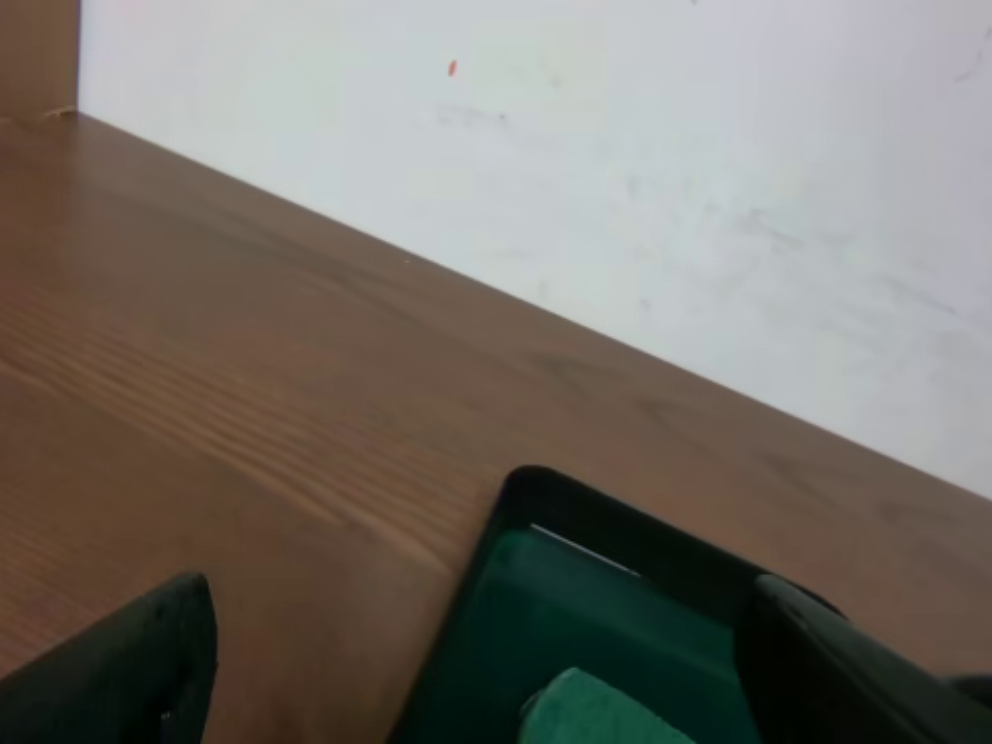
Operator: Distance and direction, both horizontal and vertical, from the gripper's aim to the green sponge, in cm? Use signs: + is right and up.
Robot: (3.9, -15.1)
Operator: Is the gripper going to be short of the green sponge even after moving 20 cm in the direction it points?
Robot: no
